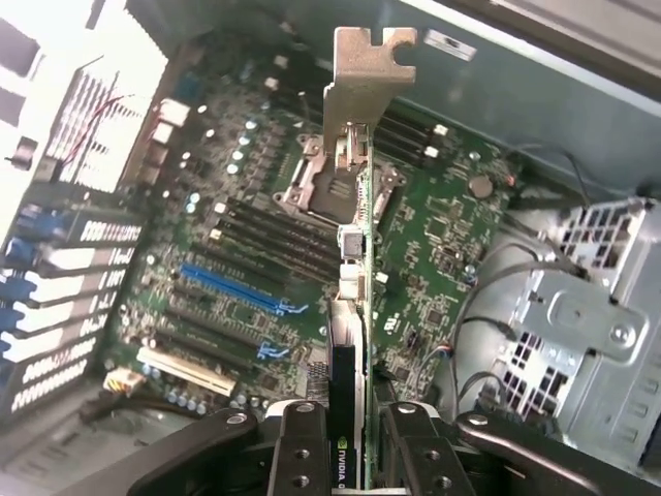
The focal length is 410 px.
(1) How far is it from the drive cage at (578, 321) over to the motherboard at (445, 233)?
Solution: 4.9 inches
(2) Is the motherboard at (445, 233) farther from the camera than the drive cage at (578, 321), or is it the other way around?
Solution: the motherboard
(3) Please report the distance between the lens and the spot at (131, 370).
Solution: 14.0 inches
